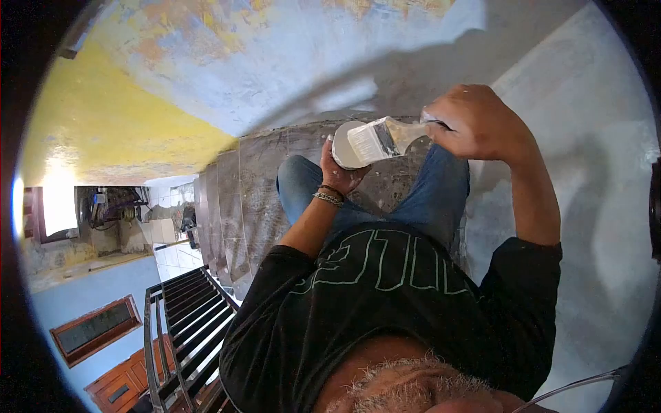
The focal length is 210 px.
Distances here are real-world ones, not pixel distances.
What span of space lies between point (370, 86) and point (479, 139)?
51.5cm

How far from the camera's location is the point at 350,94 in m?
0.634

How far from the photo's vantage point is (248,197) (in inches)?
35.20

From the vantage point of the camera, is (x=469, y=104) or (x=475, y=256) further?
(x=475, y=256)

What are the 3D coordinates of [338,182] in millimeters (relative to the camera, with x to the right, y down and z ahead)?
(-7, -54, 444)

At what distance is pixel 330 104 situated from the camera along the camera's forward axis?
2.298ft

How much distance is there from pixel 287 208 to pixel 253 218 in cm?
37.2

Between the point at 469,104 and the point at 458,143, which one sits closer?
the point at 469,104

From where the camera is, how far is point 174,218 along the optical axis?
2.096 m

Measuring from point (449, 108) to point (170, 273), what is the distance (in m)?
3.105

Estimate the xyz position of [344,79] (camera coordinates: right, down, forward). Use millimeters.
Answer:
(8, -371, 532)

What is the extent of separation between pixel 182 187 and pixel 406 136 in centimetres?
274.4

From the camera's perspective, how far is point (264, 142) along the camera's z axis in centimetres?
87.8

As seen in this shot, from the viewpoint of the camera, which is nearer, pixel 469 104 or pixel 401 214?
pixel 469 104

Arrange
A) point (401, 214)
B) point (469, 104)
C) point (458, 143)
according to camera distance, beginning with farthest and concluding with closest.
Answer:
point (401, 214)
point (458, 143)
point (469, 104)

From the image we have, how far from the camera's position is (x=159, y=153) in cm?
83.7

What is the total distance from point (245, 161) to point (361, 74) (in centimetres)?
65.2

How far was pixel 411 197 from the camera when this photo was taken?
55.1cm

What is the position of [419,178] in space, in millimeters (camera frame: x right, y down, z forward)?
(214, -81, 553)

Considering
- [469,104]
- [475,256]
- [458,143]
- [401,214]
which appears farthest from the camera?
[475,256]

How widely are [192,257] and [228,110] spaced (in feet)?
7.338

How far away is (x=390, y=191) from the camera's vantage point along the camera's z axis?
0.851 m

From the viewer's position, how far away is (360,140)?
0.318 metres
